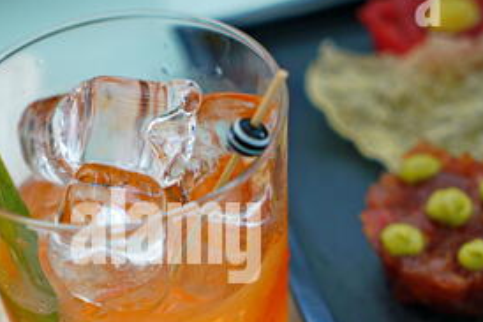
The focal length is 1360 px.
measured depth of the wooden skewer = 31.6 cm
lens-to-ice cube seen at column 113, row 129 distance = 33.9 cm
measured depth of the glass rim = 34.9 cm
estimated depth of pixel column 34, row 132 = 35.4 cm
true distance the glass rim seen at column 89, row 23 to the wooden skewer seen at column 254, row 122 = 5.9 cm
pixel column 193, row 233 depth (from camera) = 31.2 cm
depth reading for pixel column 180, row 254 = 31.7 cm
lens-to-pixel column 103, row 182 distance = 33.0 cm
